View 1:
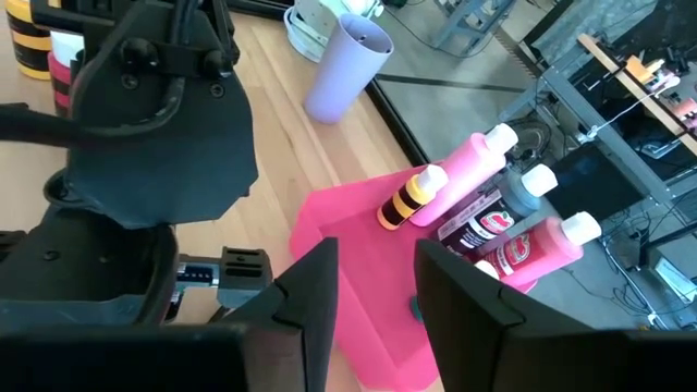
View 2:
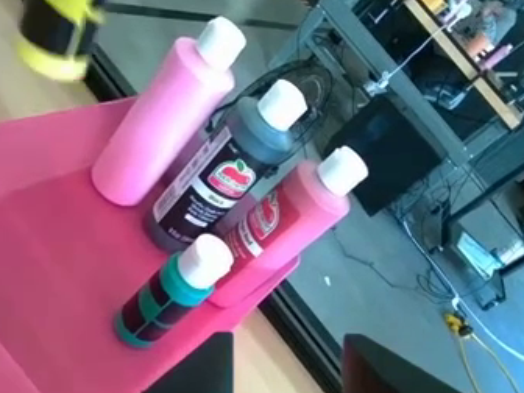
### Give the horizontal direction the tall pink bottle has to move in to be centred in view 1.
Left.

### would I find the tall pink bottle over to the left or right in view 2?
Left.

